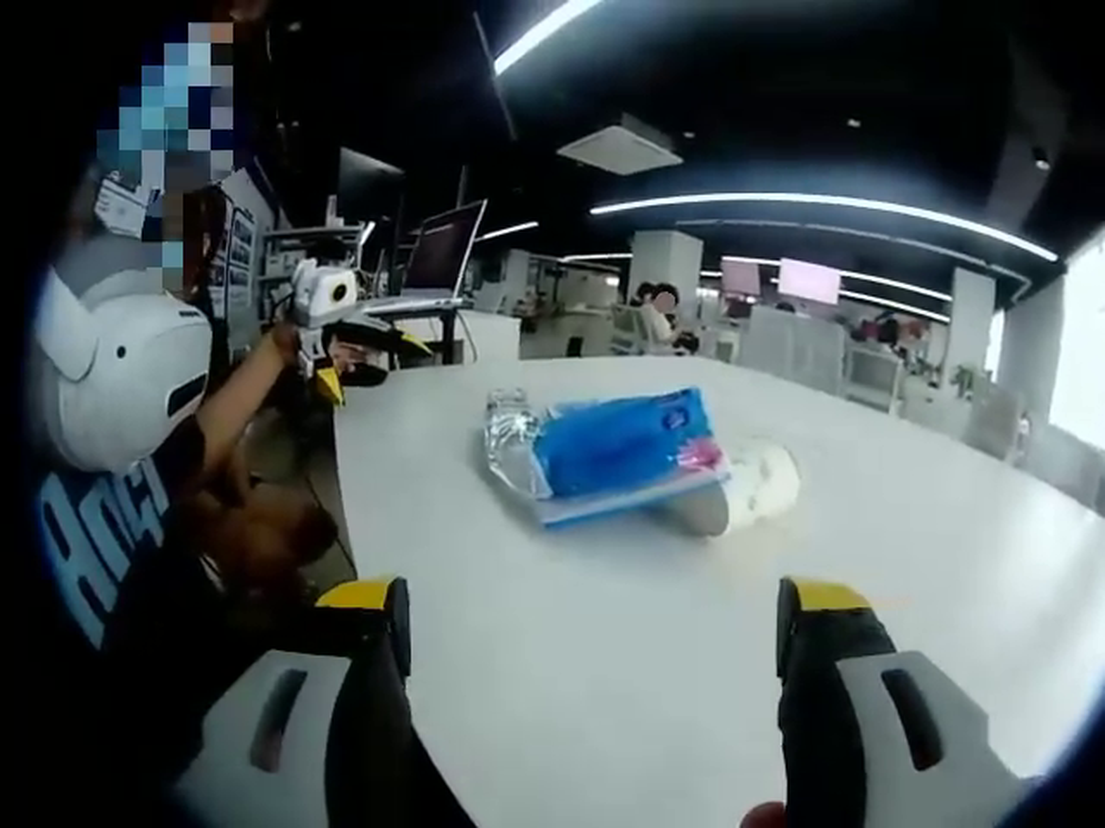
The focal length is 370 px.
**Question:** If this image had been mistakenly mirrored left-to-right, on which side of the laptop would the blue package appear, right or left?
**Answer:** Left.

**Question:** If the camera focused exactly on the blue package, would the monitor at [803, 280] be blurred because it lies in front of the focus or behind the focus?
**Answer:** Behind the focus.

**Question:** Were the monitor and the blue package swapped, would the camera then see the monitor to the right or left of the blue package?
**Answer:** Left.

**Question:** If the laptop were in the middle of the frame, which direction, left or right, would the camera turn to put the monitor there instead?
**Answer:** Right.

